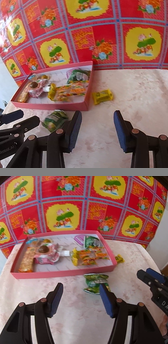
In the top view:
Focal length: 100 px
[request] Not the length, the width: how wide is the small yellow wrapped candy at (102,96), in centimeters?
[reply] roughly 2.6 cm
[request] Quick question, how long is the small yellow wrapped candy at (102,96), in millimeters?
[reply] roughly 47 mm
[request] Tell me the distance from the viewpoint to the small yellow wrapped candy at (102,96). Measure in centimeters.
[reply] roughly 21.2 cm
